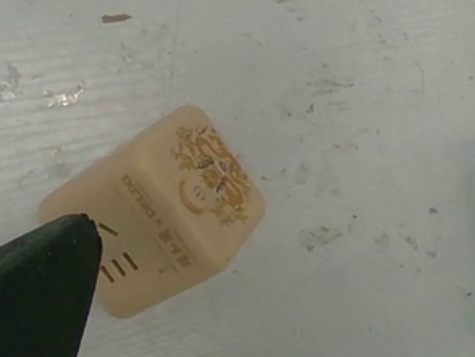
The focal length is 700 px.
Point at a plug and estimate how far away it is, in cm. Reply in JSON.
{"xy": [170, 197], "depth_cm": 24.4}
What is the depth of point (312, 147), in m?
0.346
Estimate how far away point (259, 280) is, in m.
0.333
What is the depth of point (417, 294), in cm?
36.4
